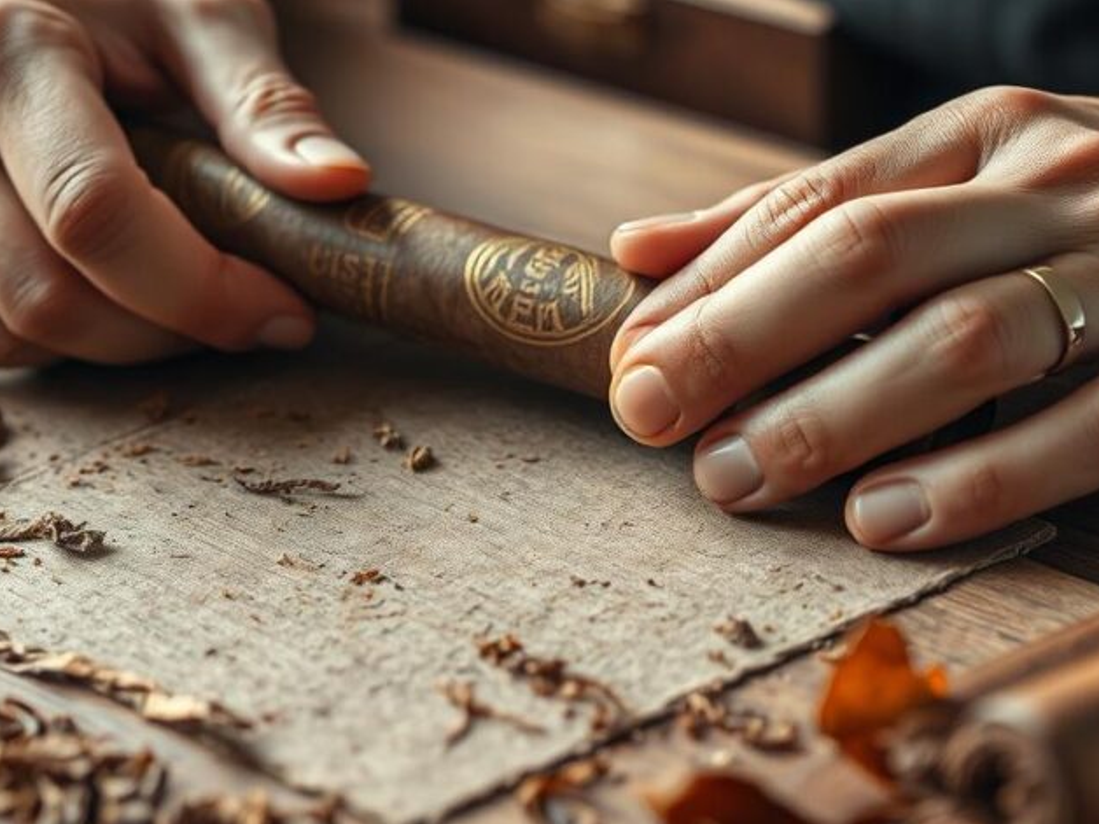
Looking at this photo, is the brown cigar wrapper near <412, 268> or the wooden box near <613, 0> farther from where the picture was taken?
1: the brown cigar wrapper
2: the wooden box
2

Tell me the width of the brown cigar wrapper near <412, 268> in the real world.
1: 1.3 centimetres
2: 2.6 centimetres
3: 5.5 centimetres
2

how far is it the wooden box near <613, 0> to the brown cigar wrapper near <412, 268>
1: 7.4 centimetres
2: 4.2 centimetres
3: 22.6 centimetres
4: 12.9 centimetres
3

